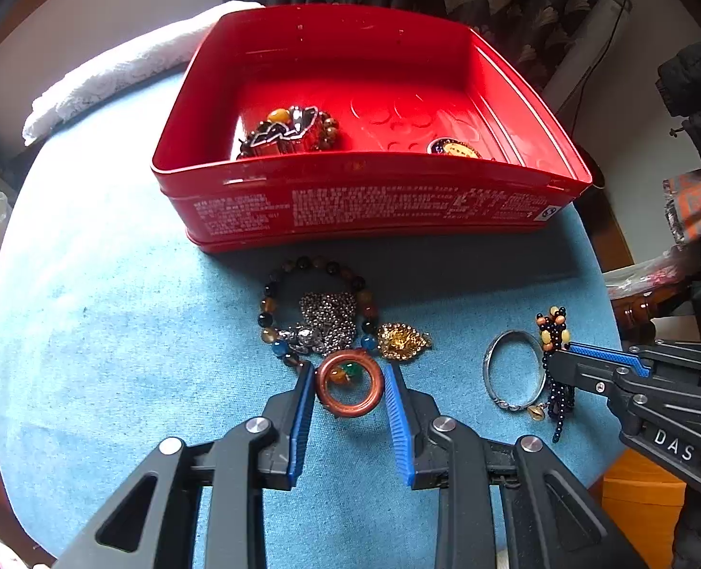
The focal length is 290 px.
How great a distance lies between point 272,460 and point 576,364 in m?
0.146

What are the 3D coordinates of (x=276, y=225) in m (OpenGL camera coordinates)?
(-0.036, 0.029, -0.139)

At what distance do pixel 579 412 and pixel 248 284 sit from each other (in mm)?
235

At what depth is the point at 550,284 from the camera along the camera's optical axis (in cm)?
17.8

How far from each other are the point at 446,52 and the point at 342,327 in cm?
31.0

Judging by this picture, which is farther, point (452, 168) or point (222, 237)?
point (222, 237)

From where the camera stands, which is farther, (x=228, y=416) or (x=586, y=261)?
(x=586, y=261)

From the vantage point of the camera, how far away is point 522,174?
0.403ft

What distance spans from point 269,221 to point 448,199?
0.090m

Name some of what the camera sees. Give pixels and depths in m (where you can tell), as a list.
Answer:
- plain sky-blue cloth [111,332]: 0.128 m
- round copper-brown ring [348,383]
- filigree pendant [401,342]: 0.145 m
- glossy red metal tin [364,203]: 0.134 m
- thin bangle [512,375]

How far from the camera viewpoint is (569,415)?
0.144 metres

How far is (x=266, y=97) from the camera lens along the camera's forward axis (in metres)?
0.207

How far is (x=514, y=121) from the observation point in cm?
19.7

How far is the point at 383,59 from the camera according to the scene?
0.808 feet

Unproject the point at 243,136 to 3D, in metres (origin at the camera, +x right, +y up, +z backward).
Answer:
(-0.078, 0.109, -0.186)

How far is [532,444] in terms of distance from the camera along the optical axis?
0.198 feet

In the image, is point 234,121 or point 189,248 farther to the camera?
point 234,121

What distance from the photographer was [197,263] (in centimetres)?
15.0
